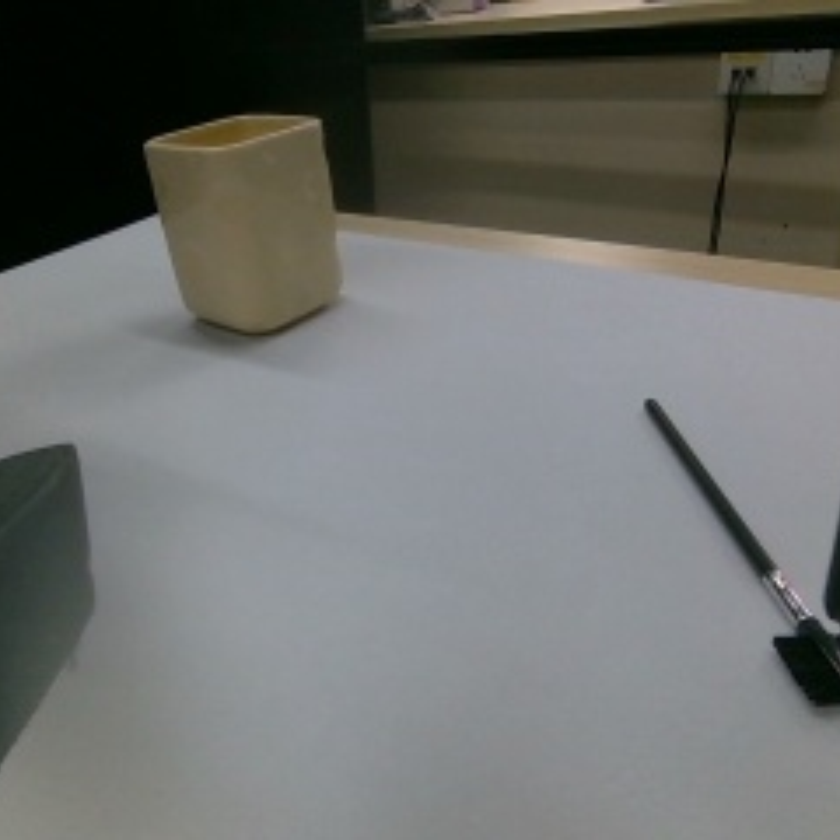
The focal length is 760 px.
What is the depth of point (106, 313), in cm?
51.5
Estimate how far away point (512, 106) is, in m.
1.55
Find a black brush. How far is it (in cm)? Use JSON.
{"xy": [838, 680], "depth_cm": 20.0}
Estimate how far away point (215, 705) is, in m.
0.22
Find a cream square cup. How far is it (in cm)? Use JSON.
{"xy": [243, 180], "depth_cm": 40.0}
